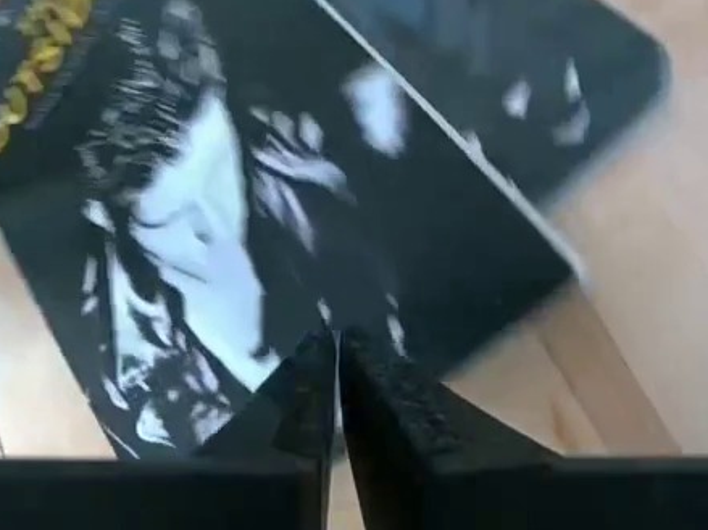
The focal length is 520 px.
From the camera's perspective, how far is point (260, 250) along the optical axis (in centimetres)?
16.5

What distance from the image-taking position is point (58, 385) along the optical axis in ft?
0.666

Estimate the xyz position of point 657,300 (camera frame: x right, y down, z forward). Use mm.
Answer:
(68, 8, 126)

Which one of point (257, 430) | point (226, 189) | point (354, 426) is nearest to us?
point (257, 430)

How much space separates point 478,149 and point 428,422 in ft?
0.305

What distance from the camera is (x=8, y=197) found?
208 millimetres

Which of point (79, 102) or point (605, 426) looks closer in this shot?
point (605, 426)

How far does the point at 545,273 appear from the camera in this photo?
134 mm

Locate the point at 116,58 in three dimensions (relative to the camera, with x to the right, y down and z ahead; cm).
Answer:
(-9.0, -7.9, 18.8)

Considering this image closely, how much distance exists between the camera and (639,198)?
0.127m

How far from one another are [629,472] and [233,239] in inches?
5.71

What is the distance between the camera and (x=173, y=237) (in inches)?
6.96

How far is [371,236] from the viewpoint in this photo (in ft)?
0.501

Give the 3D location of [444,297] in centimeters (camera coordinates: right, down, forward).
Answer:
(2.4, 0.9, 14.5)

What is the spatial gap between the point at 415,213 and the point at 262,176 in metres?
0.051

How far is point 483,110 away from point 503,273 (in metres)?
0.043

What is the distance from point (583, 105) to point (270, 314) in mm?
103

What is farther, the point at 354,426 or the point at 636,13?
the point at 636,13

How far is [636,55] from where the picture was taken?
12.7cm

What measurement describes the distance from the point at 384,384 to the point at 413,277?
7.3cm

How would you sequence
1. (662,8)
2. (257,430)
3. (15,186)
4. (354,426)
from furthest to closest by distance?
1. (15,186)
2. (662,8)
3. (354,426)
4. (257,430)

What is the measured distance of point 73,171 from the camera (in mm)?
196

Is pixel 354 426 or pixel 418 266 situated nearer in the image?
pixel 354 426
